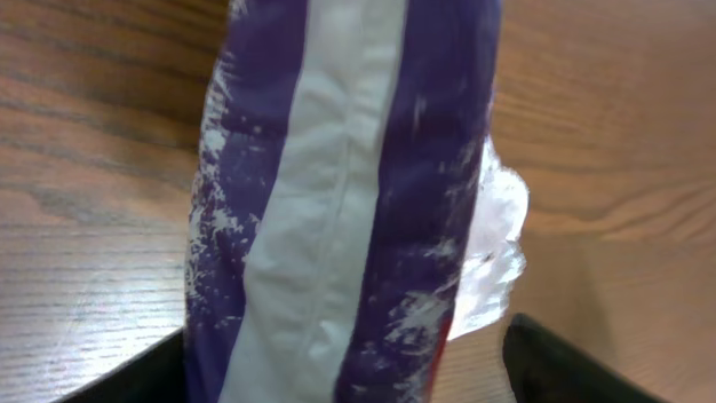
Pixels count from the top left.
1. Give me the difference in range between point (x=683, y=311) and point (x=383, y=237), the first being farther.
about 31.0 cm
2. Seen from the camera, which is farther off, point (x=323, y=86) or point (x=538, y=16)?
point (x=538, y=16)
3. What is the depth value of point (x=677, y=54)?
about 28.8 cm
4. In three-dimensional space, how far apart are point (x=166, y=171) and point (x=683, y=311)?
about 49.1 cm
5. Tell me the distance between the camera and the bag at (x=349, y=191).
about 6.8 cm
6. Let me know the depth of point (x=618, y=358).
about 33.7 cm
